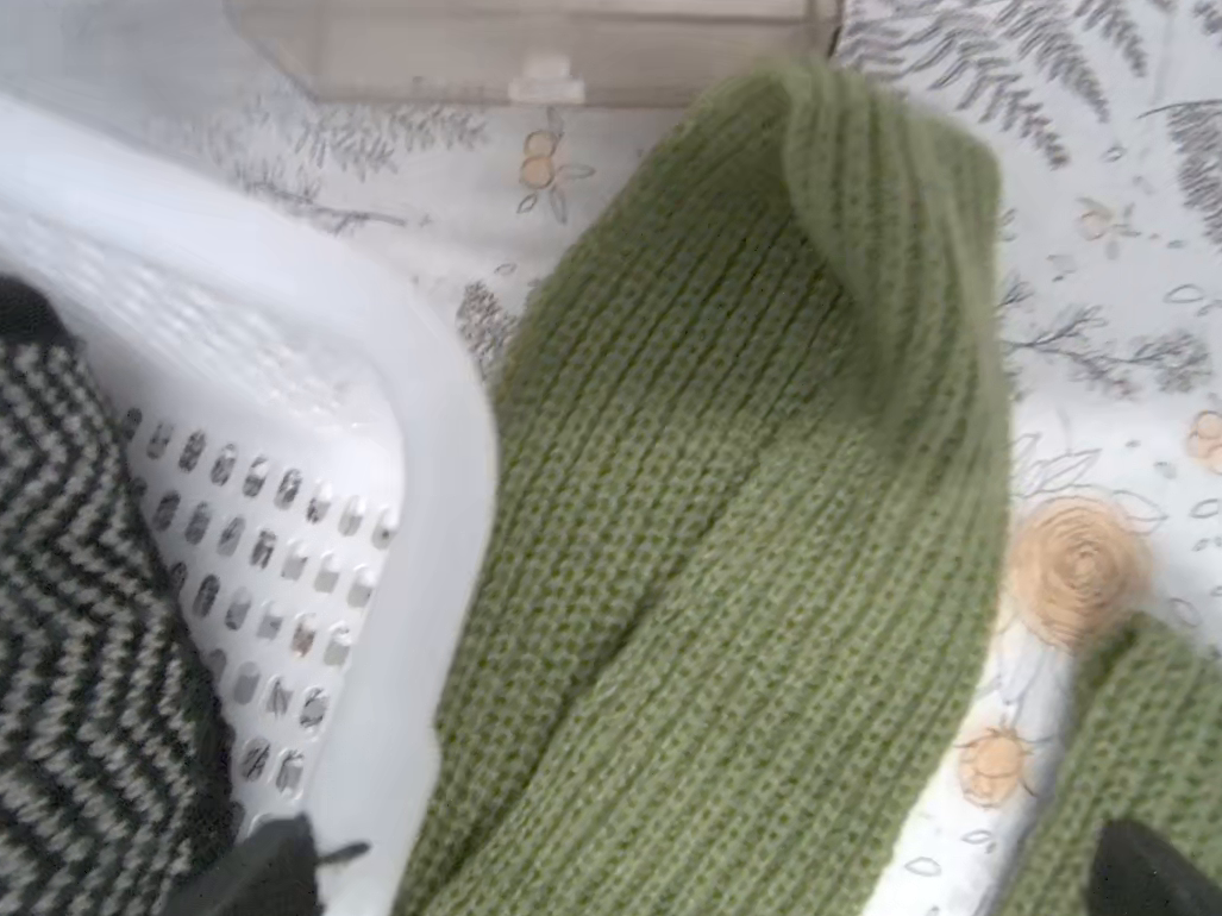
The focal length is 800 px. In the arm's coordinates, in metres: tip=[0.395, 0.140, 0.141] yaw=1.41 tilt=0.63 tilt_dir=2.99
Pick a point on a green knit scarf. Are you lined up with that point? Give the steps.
Green knit scarf: pixel (716, 664)
Spot straight below the gripper: (708, 689)
Offset right in the picture: about 0.002 m
Offset up in the picture: about 0.006 m
Picture right, in the arm's axes = (cos(yaw), sin(yaw)) = (cos(1.41), sin(1.41)) = (0.160, 0.987)
Picture up, in the arm's axes = (-sin(yaw), cos(yaw)) = (-0.987, 0.160)
Move = offset right * picture right + offset up * picture up = 0.002 * (0.160, 0.987) + 0.006 * (-0.987, 0.160) = (-0.006, 0.003) m
Goal = tip + move = (0.395, 0.140) + (-0.006, 0.003) = (0.389, 0.143) m
Distance to move = sqrt((-0.006)^2 + 0.003^2) = 0.007 m
Lined up (within 0.02 m)? 0.007 < 0.02, so yes
